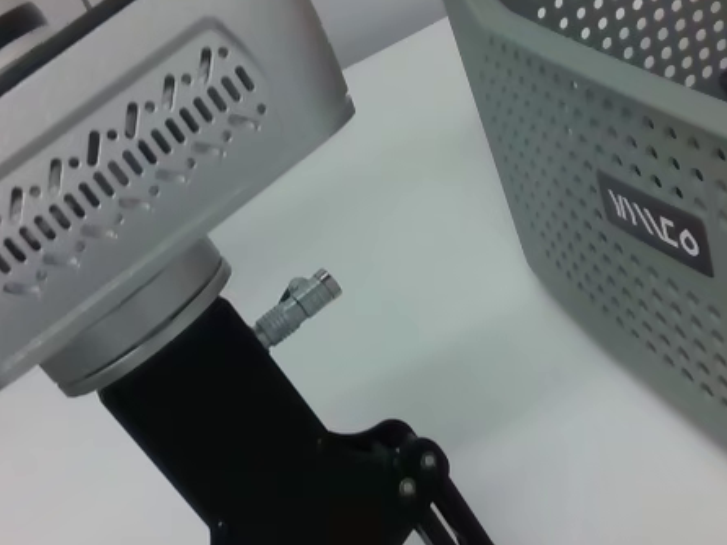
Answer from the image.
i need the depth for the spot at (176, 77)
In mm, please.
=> 205 mm.
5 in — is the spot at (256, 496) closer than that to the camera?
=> No.
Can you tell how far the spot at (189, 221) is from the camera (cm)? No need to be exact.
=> 21 cm.
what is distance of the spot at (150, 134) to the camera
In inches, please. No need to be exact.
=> 8 in.
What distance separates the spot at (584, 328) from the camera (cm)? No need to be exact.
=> 43 cm.
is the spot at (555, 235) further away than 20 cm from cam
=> Yes.
